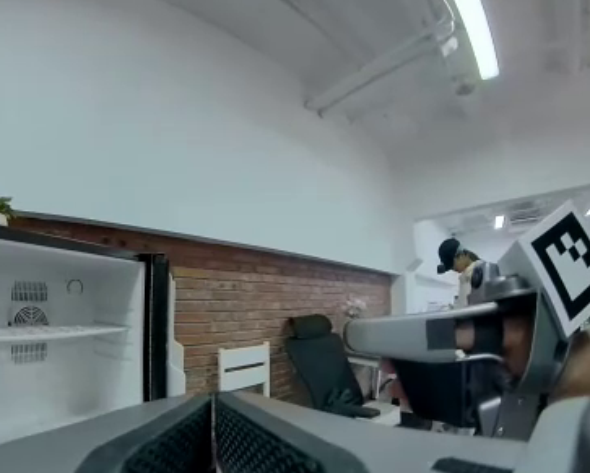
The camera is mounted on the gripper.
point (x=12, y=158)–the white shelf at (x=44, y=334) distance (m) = 0.83
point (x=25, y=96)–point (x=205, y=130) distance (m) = 0.90
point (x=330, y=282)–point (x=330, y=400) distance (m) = 1.02
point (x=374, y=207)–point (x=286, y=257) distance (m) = 1.53
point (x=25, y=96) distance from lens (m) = 0.57
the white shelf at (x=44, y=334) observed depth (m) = 0.25
